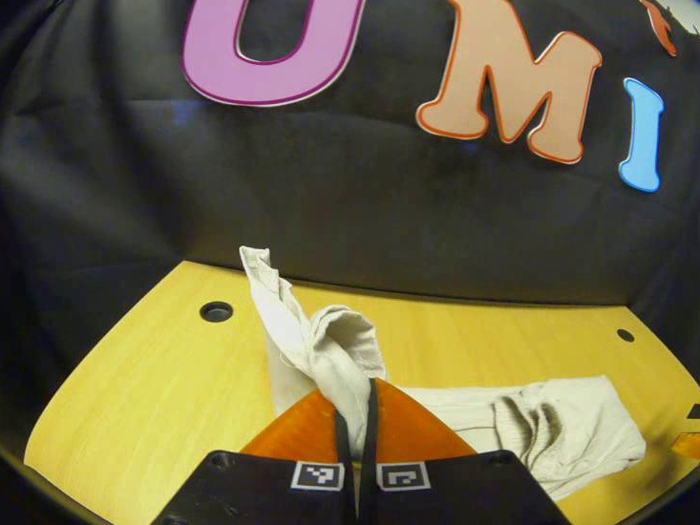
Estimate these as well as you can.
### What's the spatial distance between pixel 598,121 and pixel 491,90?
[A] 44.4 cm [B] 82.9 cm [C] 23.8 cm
C

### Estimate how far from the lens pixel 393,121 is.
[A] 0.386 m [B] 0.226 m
A

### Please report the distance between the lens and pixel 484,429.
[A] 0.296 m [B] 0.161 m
A

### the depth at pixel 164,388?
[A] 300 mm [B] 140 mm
A

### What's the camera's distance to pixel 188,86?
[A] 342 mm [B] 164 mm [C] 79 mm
A

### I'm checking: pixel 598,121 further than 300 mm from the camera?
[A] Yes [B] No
A

